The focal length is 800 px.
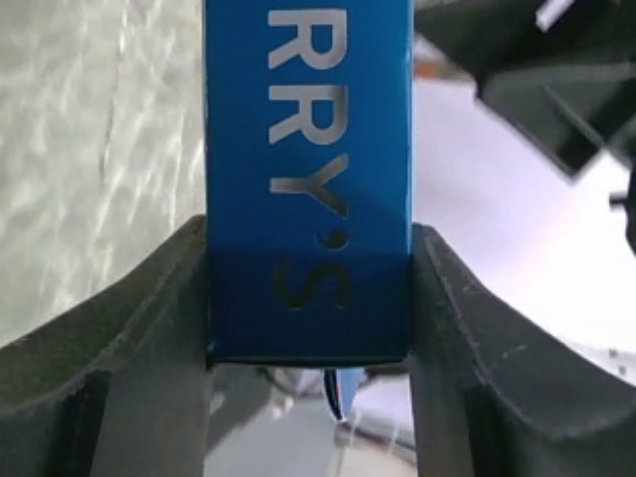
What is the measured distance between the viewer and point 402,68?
0.12 meters

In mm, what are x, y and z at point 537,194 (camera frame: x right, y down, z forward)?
(277, -56, 997)

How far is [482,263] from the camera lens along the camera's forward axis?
104.6 centimetres

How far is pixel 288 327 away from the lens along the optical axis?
13.3 centimetres

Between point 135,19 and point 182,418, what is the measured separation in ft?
1.13

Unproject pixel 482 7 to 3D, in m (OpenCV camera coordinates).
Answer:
(0.088, -0.123, 0.412)

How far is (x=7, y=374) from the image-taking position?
8.0 centimetres

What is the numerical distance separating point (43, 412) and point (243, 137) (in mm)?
73

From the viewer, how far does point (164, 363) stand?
97 mm

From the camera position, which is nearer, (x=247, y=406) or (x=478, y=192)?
(x=247, y=406)

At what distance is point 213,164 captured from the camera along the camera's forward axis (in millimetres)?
131

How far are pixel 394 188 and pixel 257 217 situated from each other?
0.02m

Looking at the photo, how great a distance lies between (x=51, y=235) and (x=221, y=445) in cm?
34.9

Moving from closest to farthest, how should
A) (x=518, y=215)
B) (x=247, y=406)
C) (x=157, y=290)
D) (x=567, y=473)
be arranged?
(x=567, y=473)
(x=157, y=290)
(x=247, y=406)
(x=518, y=215)

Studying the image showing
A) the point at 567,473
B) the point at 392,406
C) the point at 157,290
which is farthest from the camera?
the point at 392,406

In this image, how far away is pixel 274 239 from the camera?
131 millimetres

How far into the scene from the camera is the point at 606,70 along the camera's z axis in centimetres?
36.6

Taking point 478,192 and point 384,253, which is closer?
point 384,253

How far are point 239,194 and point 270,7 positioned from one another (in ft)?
0.10

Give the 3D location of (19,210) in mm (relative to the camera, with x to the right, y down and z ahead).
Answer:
(-136, -13, 371)

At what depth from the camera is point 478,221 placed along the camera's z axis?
1.03m

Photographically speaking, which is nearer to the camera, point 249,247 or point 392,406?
point 249,247

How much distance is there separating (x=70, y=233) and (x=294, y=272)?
30.8 centimetres
